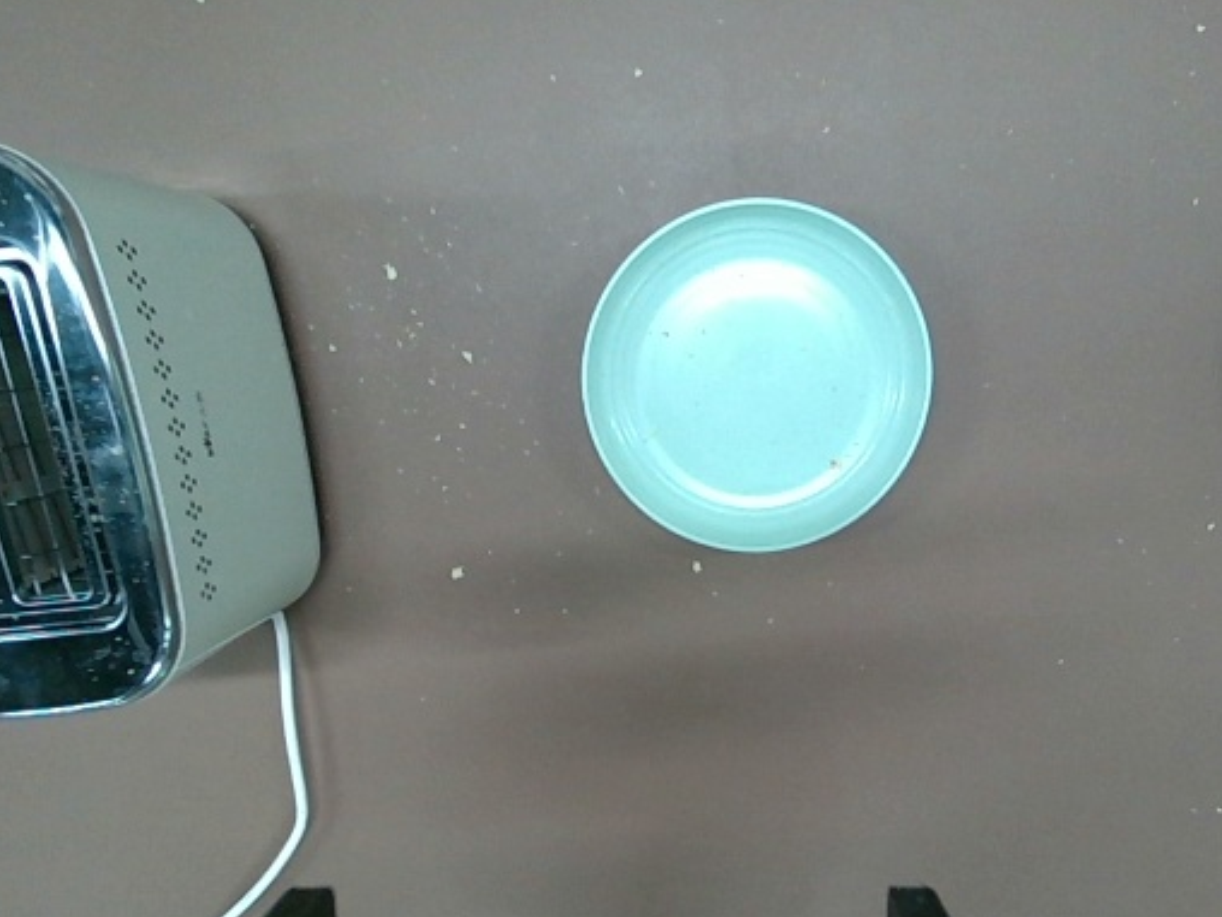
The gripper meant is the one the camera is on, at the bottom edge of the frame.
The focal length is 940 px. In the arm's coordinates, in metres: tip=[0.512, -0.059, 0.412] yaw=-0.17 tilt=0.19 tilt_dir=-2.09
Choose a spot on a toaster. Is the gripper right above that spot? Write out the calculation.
Toaster: pixel (92, 321)
Going straight down, the gripper lands at: (701, 473)
Offset right in the picture ≈ -0.244 m
Offset up in the picture ≈ 0.099 m
Picture right, in the arm's axes = (cos(yaw), sin(yaw)) = (cos(-0.17), sin(-0.17)) = (0.986, -0.169)
Picture up, in the arm's axes = (-sin(yaw), cos(yaw)) = (0.169, 0.986)
Move = offset right × picture right + offset up × picture up = -0.244 × (0.986, -0.169) + 0.099 × (0.169, 0.986) = (-0.224, 0.139) m
New position = tip + move = (0.512, -0.059) + (-0.224, 0.139) = (0.288, 0.080) m
Distance to move = √((-0.224)² + 0.139²) = 0.264 m
Lined up (within 0.02 m)? 0.264 ≥ 0.02, so no
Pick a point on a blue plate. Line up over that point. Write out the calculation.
Blue plate: pixel (758, 364)
Going straight down, the gripper lands at: (701, 473)
Offset right in the picture ≈ 0.034 m
Offset up in the picture ≈ 0.063 m
Picture right, in the arm's axes = (cos(yaw), sin(yaw)) = (cos(-0.17), sin(-0.17)) = (0.986, -0.169)
Picture up, in the arm's axes = (-sin(yaw), cos(yaw)) = (0.169, 0.986)
Move = offset right × picture right + offset up × picture up = 0.034 × (0.986, -0.169) + 0.063 × (0.169, 0.986) = (0.044, 0.056) m
New position = tip + move = (0.512, -0.059) + (0.044, 0.056) = (0.556, -0.003) m
Distance to move = √(0.044² + 0.056²) = 0.071 m
Lined up before the move (within 0.02 m)? 0.071 ≥ 0.02, so no
